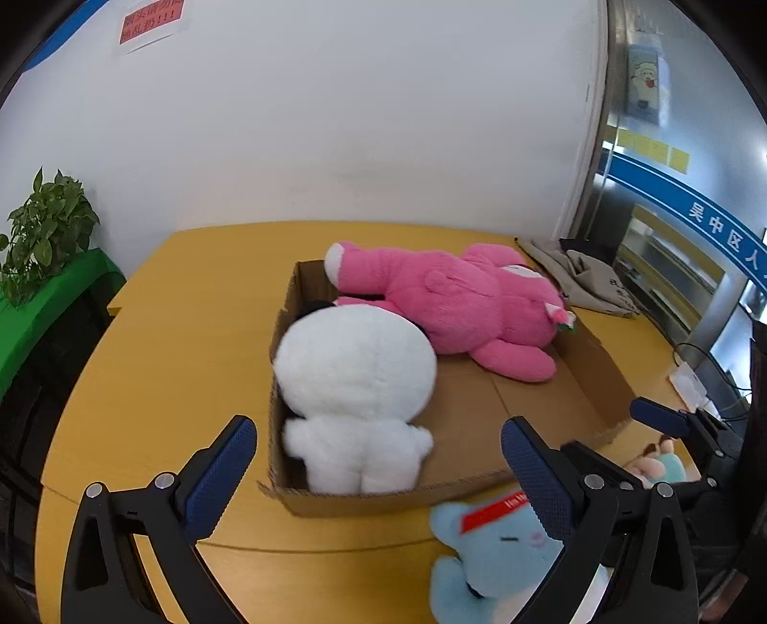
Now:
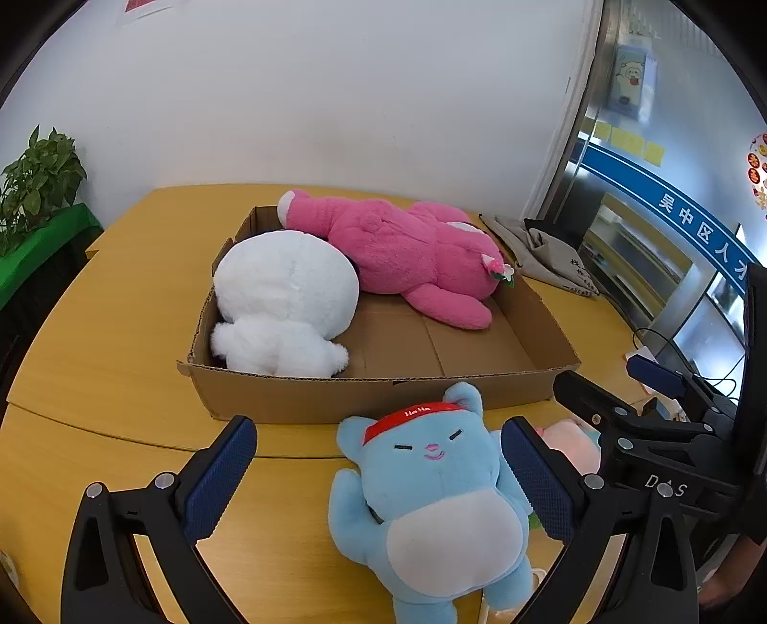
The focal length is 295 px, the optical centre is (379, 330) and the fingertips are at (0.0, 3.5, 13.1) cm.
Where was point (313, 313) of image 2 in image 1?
[401, 407]
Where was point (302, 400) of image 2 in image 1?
[396, 501]
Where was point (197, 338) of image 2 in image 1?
[272, 448]
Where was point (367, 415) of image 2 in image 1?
[461, 499]
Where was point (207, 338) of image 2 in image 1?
[278, 438]
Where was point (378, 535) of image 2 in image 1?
[482, 615]
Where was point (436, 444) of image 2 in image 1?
[539, 533]
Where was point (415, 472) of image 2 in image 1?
[522, 561]
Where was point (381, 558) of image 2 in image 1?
out of view
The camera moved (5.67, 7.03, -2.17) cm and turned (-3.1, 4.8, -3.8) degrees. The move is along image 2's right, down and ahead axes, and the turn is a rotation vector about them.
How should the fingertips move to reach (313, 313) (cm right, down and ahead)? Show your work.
Same point in image 1: (401, 407)
Lens distortion: small
Without the rotation = (401, 407) rotated by (3.1, -4.8, 3.8) degrees = (372, 390)
Parallax in y = 390 − 313 = 77 px
Pixels from centre = 390 − 330 = 60 px
Depth = (focal length × move down − pixels from centre × move ahead) ÷ parallax = (295 × 7.03 − 60 × (-2.17)) ÷ 77 = (2073.85 − (-130.2)) ÷ 77 = 2204.05 ÷ 77 = 28.6 cm
Right of the camera = (x − centre x) × depth ÷ focal length = (313 − 379) × 28.6 ÷ 295 = -6.4 cm
Down from the camera = (y − centre y) × depth ÷ focal length = (313 − 330) × 28.6 ÷ 295 = -1.6 cm
Offset = (right, down, depth) − fingertips = (-6.4, -1.6, 28.6) − (0.0, 3.5, 13.1) = (-6.4, -5.1, 15.5) cm
Between the fingers? no
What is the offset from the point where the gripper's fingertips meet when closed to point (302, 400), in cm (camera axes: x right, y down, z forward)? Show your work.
Same point in image 1: (396, 501)
Lens distortion: too large to triangulate
Estimated depth ≈ 24.4 cm
Right of the camera ≈ -6.7 cm
Down from the camera ≈ 6.0 cm
Offset = (right, down, depth) − fingertips = (-6.7, 6.0, 24.4) − (0.0, 3.5, 13.1) = (-6.7, 2.5, 11.3) cm
Between the fingers? no
